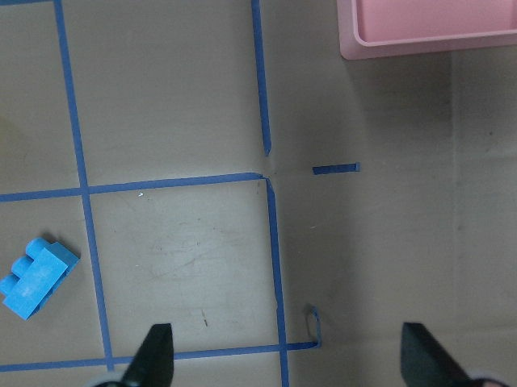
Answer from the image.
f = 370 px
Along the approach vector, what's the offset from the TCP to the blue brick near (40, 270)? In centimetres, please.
Approximately 30.0 cm.
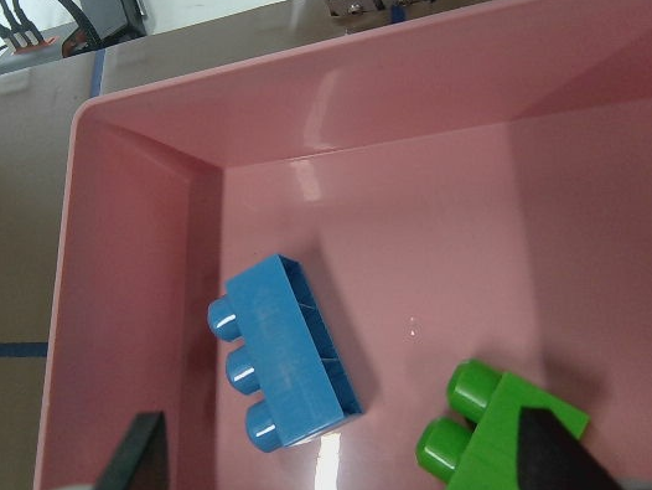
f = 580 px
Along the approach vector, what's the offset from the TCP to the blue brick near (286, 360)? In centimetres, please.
Approximately 13.9 cm.
